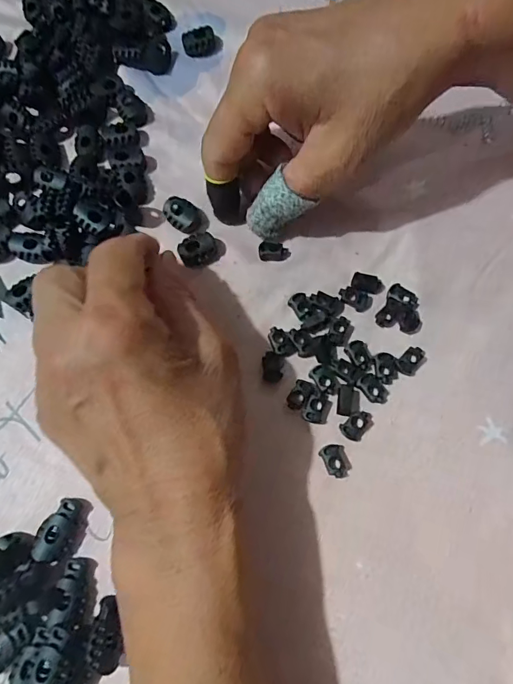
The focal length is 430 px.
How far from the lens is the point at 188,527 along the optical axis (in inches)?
6.14

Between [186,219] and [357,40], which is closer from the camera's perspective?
[357,40]

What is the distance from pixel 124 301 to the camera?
158mm

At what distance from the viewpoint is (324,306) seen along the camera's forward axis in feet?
0.79

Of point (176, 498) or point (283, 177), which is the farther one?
point (283, 177)

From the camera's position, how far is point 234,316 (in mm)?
242

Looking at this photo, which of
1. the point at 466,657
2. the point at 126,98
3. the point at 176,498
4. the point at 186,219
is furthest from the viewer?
the point at 126,98

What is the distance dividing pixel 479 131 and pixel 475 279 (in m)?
0.10

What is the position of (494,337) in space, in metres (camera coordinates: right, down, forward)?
(0.127, -0.002, 0.229)

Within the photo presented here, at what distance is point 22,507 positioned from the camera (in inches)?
8.41

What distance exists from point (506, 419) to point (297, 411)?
105 mm

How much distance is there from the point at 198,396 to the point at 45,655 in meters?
0.13

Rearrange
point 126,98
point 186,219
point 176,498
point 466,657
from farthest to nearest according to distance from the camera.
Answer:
point 126,98
point 186,219
point 466,657
point 176,498

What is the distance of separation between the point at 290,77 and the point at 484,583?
0.787 feet

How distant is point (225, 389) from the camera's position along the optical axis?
175mm

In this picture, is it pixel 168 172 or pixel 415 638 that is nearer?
pixel 415 638

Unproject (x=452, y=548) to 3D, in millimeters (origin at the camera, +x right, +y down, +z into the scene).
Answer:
(92, 97, 204)

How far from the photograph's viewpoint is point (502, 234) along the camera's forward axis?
0.814 feet

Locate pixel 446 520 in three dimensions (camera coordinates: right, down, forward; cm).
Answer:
(9.1, 8.6, 20.7)

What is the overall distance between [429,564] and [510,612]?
0.130 ft

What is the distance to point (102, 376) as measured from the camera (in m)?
0.15

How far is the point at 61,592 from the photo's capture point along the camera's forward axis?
0.20m

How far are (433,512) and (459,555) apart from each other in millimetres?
21
